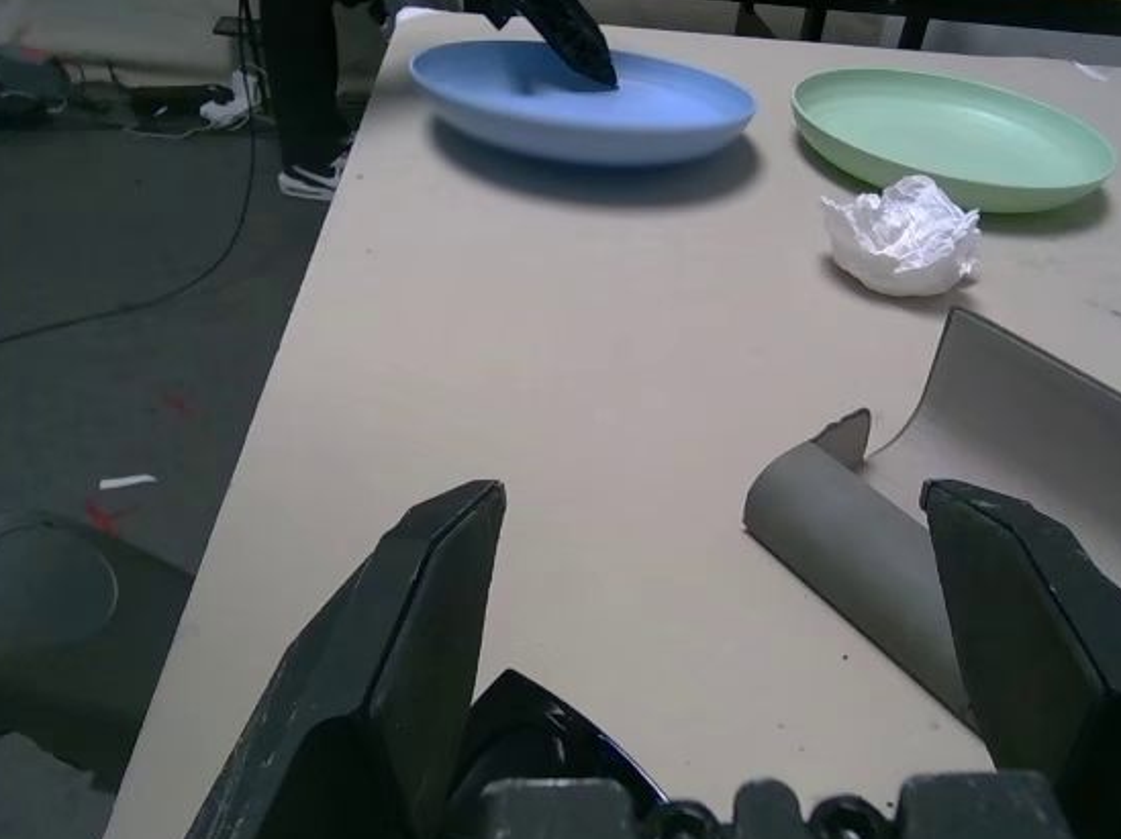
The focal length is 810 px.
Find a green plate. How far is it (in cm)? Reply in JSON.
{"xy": [1005, 154], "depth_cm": 50.8}
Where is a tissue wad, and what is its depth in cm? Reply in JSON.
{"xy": [907, 241], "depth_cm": 33.9}
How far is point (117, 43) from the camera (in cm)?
192.3
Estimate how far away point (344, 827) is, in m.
0.077
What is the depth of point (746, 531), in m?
0.242
